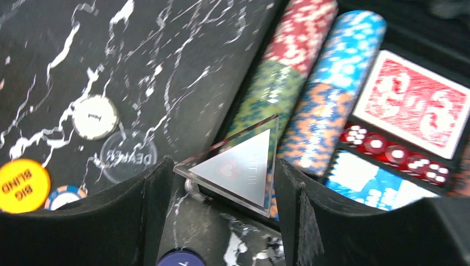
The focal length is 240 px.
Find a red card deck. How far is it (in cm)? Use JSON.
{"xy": [421, 102], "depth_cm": 20.6}
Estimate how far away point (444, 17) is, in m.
0.194
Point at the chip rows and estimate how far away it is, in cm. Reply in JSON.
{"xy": [288, 66], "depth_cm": 18.5}
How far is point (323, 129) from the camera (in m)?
0.181
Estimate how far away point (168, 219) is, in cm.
21.8
